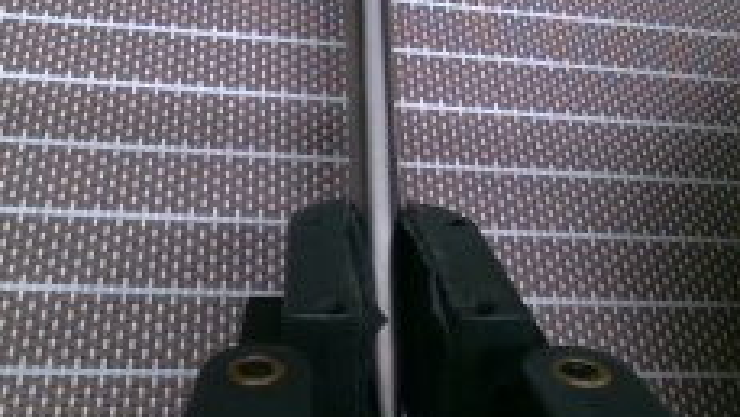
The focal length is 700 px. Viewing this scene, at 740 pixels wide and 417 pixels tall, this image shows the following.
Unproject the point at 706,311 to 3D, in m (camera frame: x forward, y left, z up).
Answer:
(0.129, -0.060, -0.019)

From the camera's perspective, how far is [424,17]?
145 millimetres

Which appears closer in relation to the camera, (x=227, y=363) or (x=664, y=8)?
(x=227, y=363)

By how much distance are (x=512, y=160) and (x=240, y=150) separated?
1.99 inches

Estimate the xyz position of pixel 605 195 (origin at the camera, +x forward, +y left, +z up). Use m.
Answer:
(0.135, -0.044, 0.002)

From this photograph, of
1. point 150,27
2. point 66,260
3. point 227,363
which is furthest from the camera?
point 150,27

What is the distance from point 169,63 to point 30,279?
0.05 meters

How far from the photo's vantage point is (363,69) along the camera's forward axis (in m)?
0.10

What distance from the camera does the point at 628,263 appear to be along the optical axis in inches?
5.11

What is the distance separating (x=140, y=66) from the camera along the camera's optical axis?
0.12m

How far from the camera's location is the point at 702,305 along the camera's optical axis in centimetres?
13.0

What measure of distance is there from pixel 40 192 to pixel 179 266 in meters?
0.03

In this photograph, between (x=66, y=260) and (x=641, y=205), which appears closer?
(x=66, y=260)

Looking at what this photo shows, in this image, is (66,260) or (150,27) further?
(150,27)

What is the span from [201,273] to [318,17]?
5.8 cm

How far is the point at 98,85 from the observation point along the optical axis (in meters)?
0.12

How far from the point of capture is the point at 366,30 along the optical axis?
10.5cm

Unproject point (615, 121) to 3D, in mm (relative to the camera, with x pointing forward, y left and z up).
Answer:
(144, -49, 17)

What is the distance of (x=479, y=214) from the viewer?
5.00 inches

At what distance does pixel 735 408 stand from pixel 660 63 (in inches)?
2.87

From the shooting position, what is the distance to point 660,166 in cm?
14.2

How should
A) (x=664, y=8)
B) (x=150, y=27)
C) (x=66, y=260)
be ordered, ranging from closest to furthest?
(x=66, y=260) < (x=150, y=27) < (x=664, y=8)

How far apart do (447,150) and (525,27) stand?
3.7 centimetres
